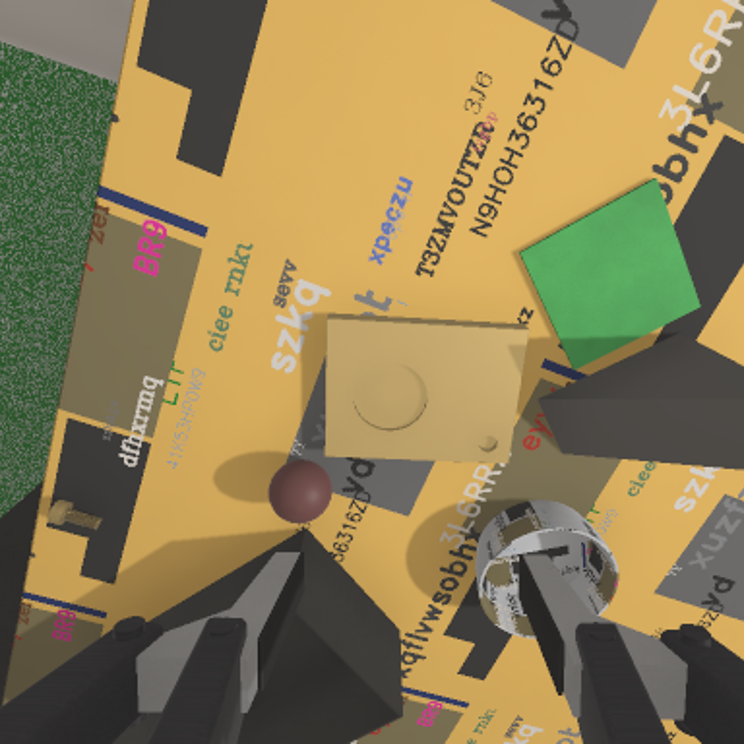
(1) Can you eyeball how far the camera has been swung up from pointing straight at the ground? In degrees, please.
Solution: about 21 degrees
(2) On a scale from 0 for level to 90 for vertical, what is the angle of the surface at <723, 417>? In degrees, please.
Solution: about 46 degrees
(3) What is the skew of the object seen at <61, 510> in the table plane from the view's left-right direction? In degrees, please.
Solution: about 23 degrees
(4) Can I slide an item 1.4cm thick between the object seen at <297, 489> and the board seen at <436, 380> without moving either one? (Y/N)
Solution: N
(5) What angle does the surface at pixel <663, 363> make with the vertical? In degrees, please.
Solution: about 0 degrees
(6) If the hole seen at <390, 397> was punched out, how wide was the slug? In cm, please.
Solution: about 4.6cm
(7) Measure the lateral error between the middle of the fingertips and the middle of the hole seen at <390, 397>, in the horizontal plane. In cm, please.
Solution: about 4.2cm
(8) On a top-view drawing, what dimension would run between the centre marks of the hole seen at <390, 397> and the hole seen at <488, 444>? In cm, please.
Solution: about 7.1cm
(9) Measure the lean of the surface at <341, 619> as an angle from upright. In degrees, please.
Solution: about 0 degrees
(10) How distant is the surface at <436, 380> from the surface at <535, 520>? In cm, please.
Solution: about 11.6cm
